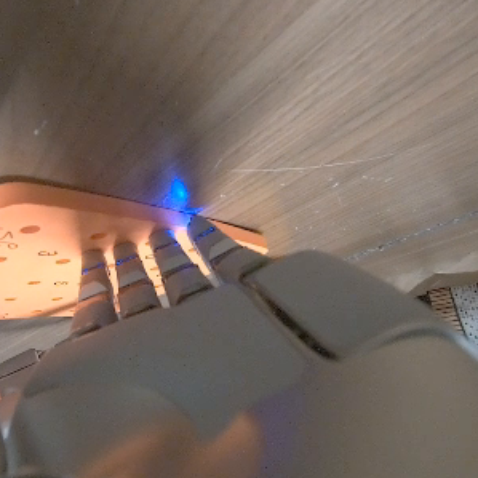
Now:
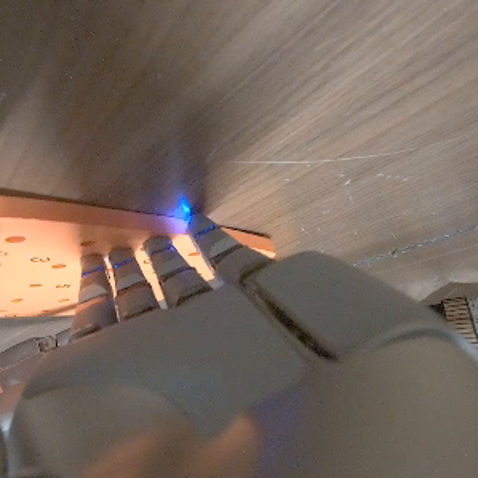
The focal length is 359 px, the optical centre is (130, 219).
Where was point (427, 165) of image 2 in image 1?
[405, 167]
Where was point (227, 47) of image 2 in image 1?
[234, 78]
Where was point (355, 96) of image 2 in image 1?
[341, 113]
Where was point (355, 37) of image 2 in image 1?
[339, 67]
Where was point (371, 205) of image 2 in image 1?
[357, 204]
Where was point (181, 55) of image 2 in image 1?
[195, 86]
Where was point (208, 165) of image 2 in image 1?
[214, 174]
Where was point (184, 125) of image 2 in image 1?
[195, 141]
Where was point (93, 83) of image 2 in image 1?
[121, 111]
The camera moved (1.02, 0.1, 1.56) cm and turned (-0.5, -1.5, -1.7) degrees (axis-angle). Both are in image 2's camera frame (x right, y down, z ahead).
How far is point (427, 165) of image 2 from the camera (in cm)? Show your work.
Match in image 1: (405, 167)
Lens distortion: small
Corrected for the turn = (405, 167) rotated by (0.5, 1.5, 1.7) degrees = (422, 171)
Parallax in y = 171 - 165 = 6 px, too small to triangulate
Estimated depth ≈ 16.2 cm
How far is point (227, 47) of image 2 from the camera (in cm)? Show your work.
Match in image 1: (234, 78)
Lens distortion: small, but non-square pixels can throw off triangulation
Estimated depth ≈ 8.7 cm
